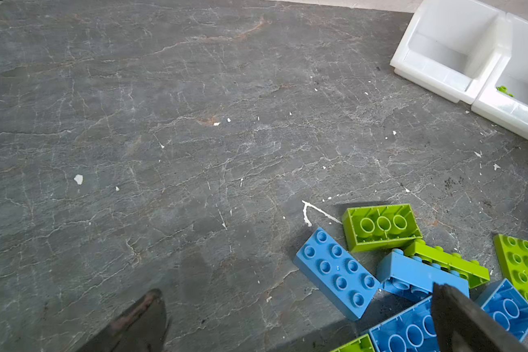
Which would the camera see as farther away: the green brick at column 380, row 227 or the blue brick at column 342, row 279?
That's the green brick.
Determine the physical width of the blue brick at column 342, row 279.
roughly 35 mm
